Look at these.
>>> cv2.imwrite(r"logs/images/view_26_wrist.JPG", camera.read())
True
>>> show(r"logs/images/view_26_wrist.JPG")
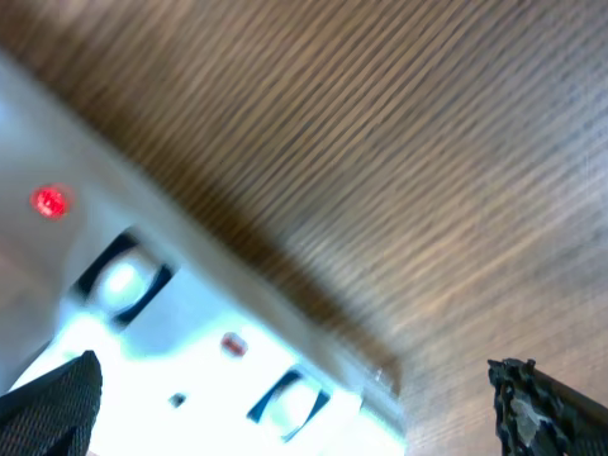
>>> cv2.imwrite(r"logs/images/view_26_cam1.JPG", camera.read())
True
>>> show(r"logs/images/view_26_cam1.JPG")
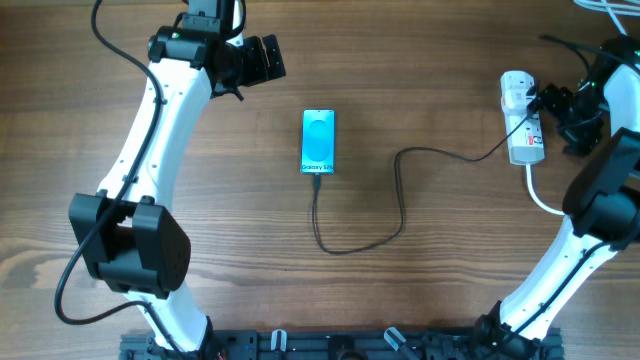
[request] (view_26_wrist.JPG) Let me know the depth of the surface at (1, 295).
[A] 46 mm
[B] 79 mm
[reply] B
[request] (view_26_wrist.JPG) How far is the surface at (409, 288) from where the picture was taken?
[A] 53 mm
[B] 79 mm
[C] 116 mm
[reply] C
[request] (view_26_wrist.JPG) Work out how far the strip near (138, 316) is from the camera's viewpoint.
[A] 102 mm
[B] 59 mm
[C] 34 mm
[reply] A
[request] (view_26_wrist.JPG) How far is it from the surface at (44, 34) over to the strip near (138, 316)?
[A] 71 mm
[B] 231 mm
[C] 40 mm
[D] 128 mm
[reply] A
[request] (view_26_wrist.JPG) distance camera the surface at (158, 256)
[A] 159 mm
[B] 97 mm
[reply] B
